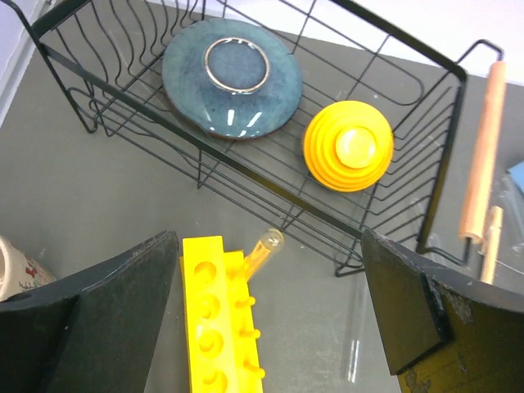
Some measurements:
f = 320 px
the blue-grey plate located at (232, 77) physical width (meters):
0.207
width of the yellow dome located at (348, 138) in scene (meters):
0.122
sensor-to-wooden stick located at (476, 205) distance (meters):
0.276
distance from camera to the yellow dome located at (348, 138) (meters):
0.404
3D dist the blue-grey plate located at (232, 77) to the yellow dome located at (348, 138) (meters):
0.183
